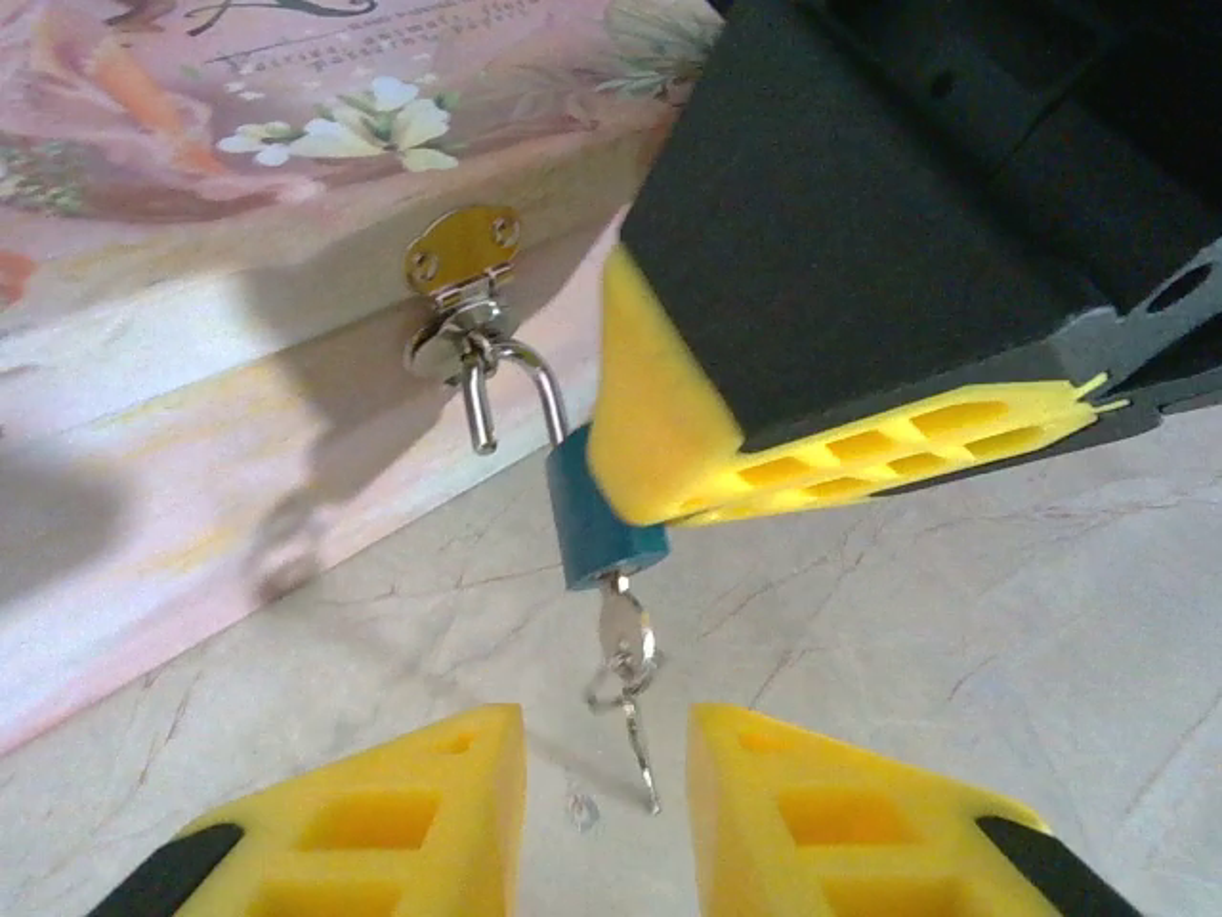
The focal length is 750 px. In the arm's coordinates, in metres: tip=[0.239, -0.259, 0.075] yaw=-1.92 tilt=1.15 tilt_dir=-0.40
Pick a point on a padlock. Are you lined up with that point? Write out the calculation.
Padlock: at (604, 535)
Where the gripper would land if lowered vertically: (567, 852)
Error right in the image ≈ 0.001 m
Error up in the image ≈ 0.035 m
Image right, in the arm's axes = (cos(yaw), sin(yaw)) = (cos(-1.92), sin(-1.92)) = (-0.342, -0.940)
Image up, in the arm's axes = (-sin(yaw), cos(yaw)) = (0.940, -0.342)
Move = error right × image right + error up × image up = 0.001 × (-0.342, -0.940) + 0.035 × (0.940, -0.342) = (0.033, -0.013) m
Goal = tip + move = (0.239, -0.259) + (0.033, -0.013) = (0.272, -0.272) m
Distance to move = √(0.033² + (-0.013)²) = 0.035 m
Lined up (within 0.02 m)? 0.035 ≥ 0.02, so no
